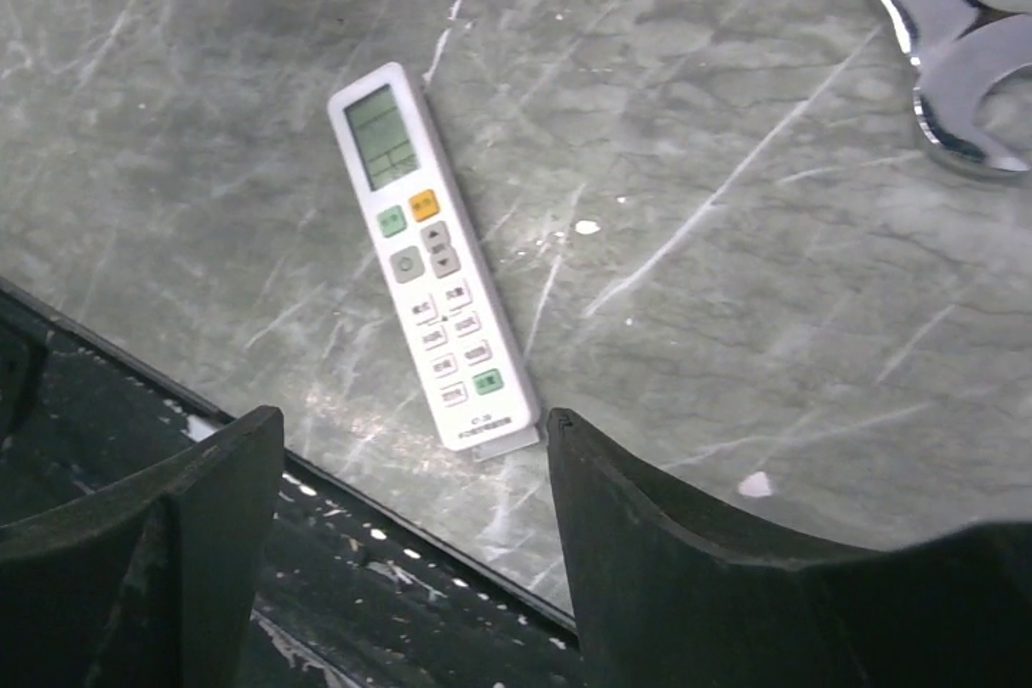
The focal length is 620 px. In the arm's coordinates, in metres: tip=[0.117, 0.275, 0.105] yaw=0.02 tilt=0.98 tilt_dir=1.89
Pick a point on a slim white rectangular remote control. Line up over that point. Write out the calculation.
Slim white rectangular remote control: pixel (426, 244)
Going straight down, the gripper lands at: (508, 404)
Gap right in the image: about -0.030 m
Gap up in the image: about 0.058 m
Image right, in the arm's axes = (cos(yaw), sin(yaw)) = (cos(0.02), sin(0.02)) = (1.000, 0.020)
Image up, in the arm's axes = (-sin(yaw), cos(yaw)) = (-0.020, 1.000)
Move = gap right * image right + gap up * image up = -0.030 * (1.000, 0.020) + 0.058 * (-0.020, 1.000) = (-0.031, 0.057) m
Goal = tip + move = (0.117, 0.275) + (-0.031, 0.057) = (0.086, 0.332) m
Distance to move = sqrt((-0.031)^2 + 0.057^2) = 0.065 m
Lined up before the move (within 0.02 m)? 0.065 >= 0.02, so no
